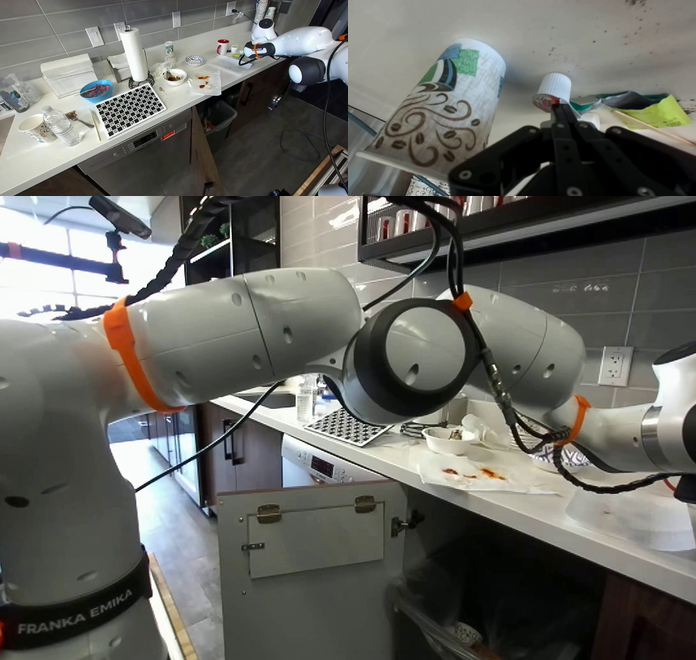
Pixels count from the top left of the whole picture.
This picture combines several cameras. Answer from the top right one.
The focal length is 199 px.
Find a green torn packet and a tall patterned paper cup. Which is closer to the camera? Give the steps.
Green torn packet: pixel (655, 114), depth ≈ 17.8 cm
Tall patterned paper cup: pixel (446, 109), depth ≈ 13.7 cm
Depths: 13.7 < 17.8
Answer: tall patterned paper cup
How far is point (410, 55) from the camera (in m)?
0.230
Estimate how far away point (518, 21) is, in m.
0.146
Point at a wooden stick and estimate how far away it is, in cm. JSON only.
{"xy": [650, 126], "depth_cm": 20.3}
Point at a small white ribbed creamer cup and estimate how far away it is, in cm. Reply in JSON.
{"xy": [555, 85], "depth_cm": 17.7}
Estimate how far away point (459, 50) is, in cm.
16.7
